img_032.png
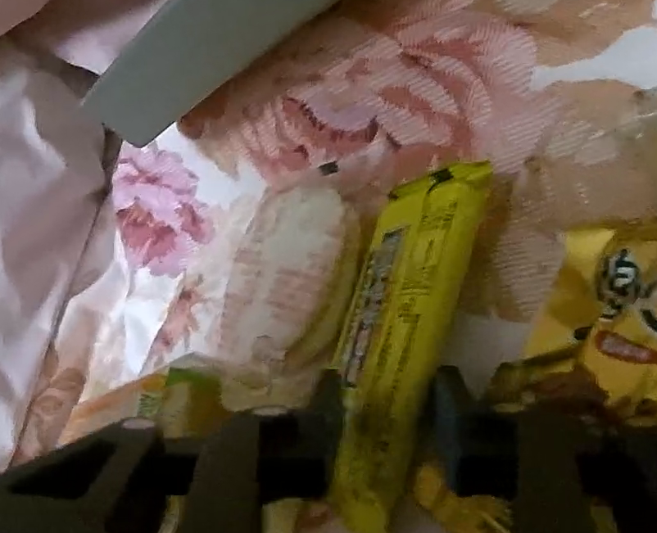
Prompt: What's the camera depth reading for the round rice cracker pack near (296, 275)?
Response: The picture puts the round rice cracker pack near (296, 275) at a depth of 21.7 centimeters.

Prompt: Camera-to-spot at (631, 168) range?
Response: The depth of the spot at (631, 168) is 15.0 centimeters.

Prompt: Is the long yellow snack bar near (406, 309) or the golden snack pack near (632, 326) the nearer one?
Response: Comparing how far the long yellow snack bar near (406, 309) and the golden snack pack near (632, 326) are from the camera, the nearer is the golden snack pack.

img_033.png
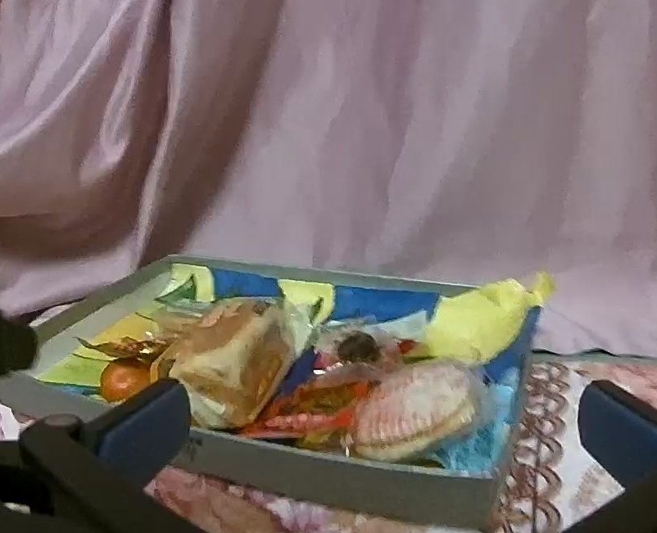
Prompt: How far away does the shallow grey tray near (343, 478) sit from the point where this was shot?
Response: By my estimate, the shallow grey tray near (343, 478) is 28.5 centimeters from the camera.

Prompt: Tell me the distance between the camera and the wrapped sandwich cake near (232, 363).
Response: From the lens, the wrapped sandwich cake near (232, 363) is about 34.1 centimeters away.

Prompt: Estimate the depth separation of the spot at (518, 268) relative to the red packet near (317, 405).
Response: Compared with the red packet near (317, 405), the spot at (518, 268) is farther from the lens by 26.3 centimeters.

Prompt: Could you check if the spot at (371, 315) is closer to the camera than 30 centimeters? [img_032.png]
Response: Yes

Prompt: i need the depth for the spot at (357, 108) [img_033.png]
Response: Relative to the camera, the spot at (357, 108) sits at a depth of 58.8 centimeters.

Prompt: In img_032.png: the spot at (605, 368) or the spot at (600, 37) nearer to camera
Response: Out of the spot at (605, 368) and the spot at (600, 37), closest to the camera is the spot at (605, 368).

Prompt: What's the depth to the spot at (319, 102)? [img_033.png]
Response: By my estimate, the spot at (319, 102) is 60.8 centimeters from the camera.

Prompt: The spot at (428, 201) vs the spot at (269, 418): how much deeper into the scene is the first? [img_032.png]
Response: The distance from the camera to the spot at (428, 201) exceeds that to the spot at (269, 418) by 6.3 centimeters.

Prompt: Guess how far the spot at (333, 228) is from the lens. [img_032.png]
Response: Along the camera's viewing axis, the spot at (333, 228) is 21.5 centimeters out.

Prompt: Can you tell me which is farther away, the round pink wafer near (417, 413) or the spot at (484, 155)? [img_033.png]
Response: Comparing the spot at (484, 155) and the round pink wafer near (417, 413), the more distant object is the spot at (484, 155).

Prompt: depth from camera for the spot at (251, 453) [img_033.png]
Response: The depth of the spot at (251, 453) is 30.1 centimeters.

